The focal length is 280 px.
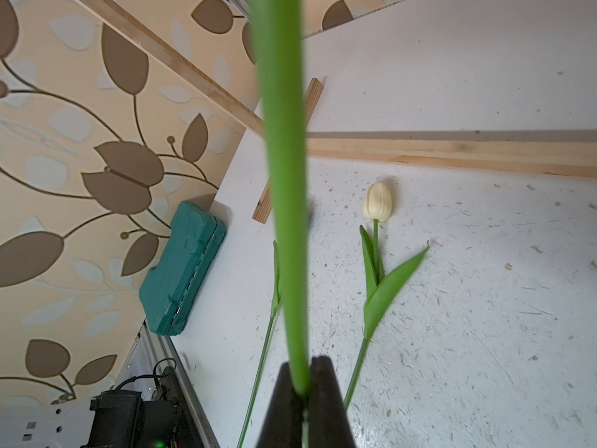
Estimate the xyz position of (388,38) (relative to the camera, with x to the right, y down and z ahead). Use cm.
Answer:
(14.4, -27.6, 44.0)

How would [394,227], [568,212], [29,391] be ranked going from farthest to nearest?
[29,391] → [394,227] → [568,212]

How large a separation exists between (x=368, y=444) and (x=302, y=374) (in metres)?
0.263

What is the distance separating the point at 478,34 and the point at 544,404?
360 millimetres

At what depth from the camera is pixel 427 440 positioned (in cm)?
24.2

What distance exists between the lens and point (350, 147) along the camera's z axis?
14.34 inches

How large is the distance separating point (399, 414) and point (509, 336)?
116 mm

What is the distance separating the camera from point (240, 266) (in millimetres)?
520

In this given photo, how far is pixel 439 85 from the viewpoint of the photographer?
0.346 meters

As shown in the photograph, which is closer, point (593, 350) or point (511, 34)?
point (593, 350)

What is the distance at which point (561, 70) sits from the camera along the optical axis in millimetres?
258

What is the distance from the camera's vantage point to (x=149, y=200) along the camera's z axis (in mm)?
671

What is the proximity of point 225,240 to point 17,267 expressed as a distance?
1.329ft

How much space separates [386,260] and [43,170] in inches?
25.56

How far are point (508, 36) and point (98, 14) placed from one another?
46.1 cm

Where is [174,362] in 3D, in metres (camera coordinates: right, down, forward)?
(-0.248, 0.257, 0.570)

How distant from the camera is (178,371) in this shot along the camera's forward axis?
1.792 ft

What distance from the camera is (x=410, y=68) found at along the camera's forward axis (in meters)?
0.387

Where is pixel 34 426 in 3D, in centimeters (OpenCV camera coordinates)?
(-31.9, 22.8, 34.7)

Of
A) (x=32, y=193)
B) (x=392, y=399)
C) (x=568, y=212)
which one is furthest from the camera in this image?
(x=32, y=193)

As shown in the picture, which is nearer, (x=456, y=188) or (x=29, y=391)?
(x=456, y=188)

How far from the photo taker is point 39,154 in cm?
53.7

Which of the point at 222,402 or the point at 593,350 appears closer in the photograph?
the point at 593,350
